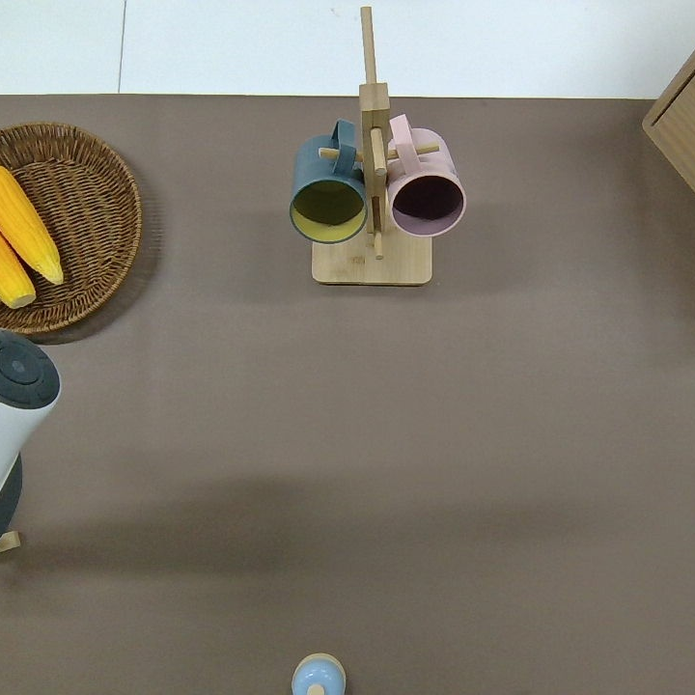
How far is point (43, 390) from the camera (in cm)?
48.2
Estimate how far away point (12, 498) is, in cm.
47.6
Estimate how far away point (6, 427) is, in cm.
45.7
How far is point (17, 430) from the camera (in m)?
0.465
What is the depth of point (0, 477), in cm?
46.2
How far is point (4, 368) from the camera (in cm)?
46.3
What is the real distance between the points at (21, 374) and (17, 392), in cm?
1.6
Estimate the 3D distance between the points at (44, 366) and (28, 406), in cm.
3.9
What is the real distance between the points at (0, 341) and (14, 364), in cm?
2.0
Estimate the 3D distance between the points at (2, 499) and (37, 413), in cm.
6.2
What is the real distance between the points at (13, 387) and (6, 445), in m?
0.040
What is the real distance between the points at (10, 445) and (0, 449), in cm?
0.7
